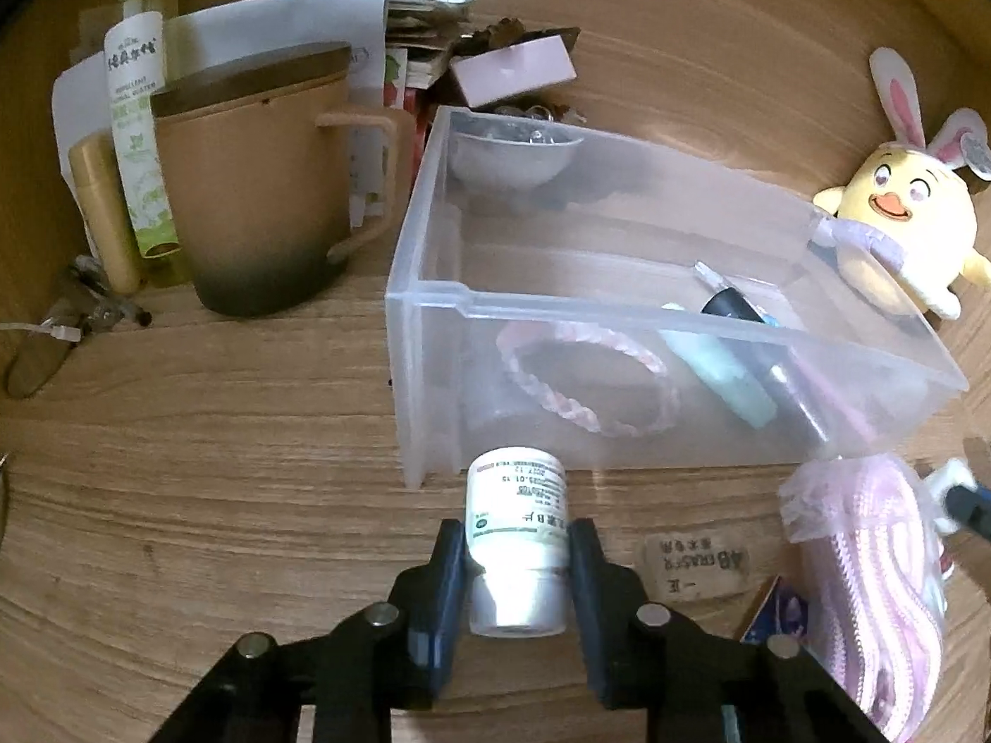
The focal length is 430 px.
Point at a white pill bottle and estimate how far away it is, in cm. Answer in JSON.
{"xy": [517, 488], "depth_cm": 11.5}
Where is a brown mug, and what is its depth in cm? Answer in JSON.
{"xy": [251, 134], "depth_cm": 10.4}
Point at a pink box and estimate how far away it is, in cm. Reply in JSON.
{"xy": [490, 77], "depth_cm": 20.2}
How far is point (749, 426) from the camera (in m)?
0.140
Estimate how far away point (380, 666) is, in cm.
6.6
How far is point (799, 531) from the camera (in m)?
0.109
